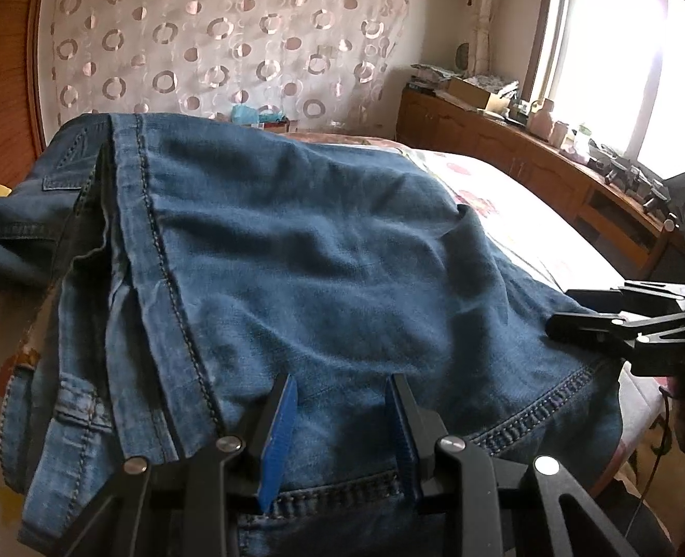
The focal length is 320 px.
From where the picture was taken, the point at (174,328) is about 10.7 cm away.
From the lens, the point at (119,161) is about 11.6 cm away.
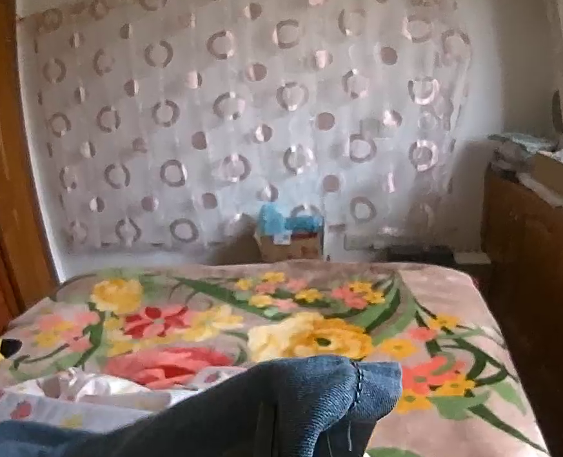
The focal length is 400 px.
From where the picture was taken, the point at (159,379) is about 84.0 cm away.
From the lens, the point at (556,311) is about 121.2 cm away.
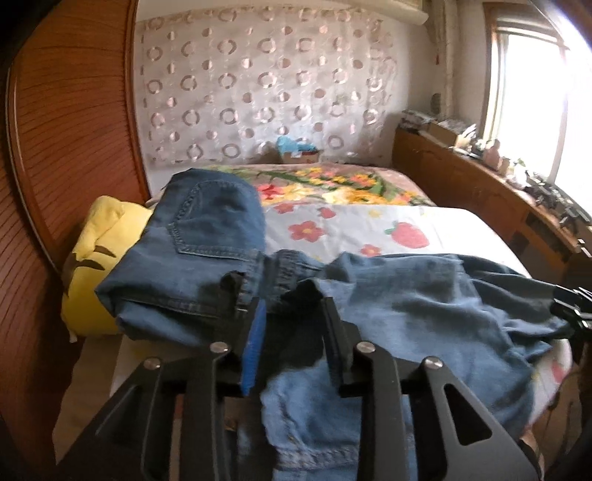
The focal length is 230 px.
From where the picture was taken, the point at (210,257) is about 22.7 cm away.
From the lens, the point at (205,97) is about 146.6 cm away.
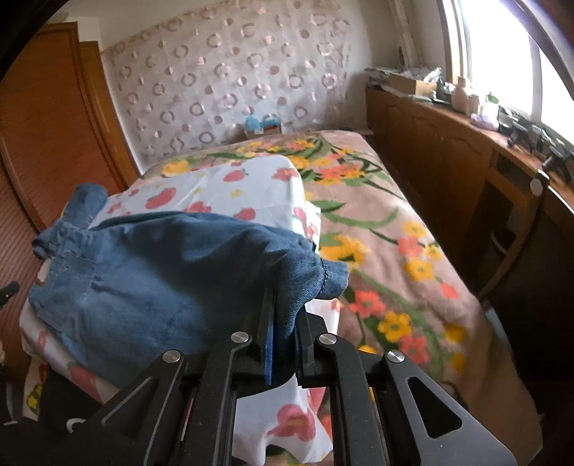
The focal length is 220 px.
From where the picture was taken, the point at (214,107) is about 173.1 cm away.
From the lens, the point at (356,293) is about 48.0 cm away.
